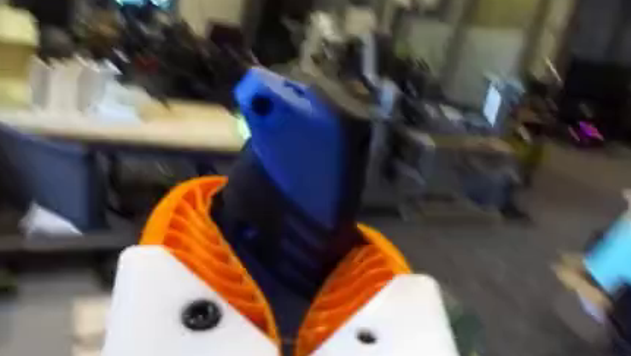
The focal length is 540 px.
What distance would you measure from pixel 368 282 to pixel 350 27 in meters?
5.84

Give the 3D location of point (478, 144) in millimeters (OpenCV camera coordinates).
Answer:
(1429, -299, 4837)

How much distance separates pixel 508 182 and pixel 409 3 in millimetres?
2114

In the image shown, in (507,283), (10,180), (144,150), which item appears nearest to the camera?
(10,180)

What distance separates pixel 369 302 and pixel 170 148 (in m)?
2.00

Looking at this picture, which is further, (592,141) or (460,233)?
(592,141)

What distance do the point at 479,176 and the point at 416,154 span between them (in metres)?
0.77

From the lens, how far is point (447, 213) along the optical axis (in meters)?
4.71

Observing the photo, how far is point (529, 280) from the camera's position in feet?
12.36

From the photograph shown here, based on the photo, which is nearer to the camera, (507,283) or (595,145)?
(507,283)

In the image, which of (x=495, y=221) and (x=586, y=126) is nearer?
(x=495, y=221)

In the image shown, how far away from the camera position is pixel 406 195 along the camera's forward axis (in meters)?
4.70

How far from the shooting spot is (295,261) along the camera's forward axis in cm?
17.3

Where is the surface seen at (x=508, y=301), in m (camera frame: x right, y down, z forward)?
(1.178, 0.754, 3.373)

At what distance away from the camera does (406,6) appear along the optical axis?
5654 millimetres

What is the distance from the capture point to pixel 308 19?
229.40 inches

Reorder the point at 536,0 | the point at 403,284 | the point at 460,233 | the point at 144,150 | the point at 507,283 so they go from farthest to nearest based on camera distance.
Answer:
the point at 536,0, the point at 460,233, the point at 507,283, the point at 144,150, the point at 403,284

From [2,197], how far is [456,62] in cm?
504.1

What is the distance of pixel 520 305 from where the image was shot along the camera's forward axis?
3.34m

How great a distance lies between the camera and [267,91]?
16.3 cm

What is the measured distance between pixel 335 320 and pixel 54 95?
2351 mm

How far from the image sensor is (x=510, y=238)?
4603mm

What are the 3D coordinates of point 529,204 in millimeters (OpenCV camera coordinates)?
(2258, 279, 5845)
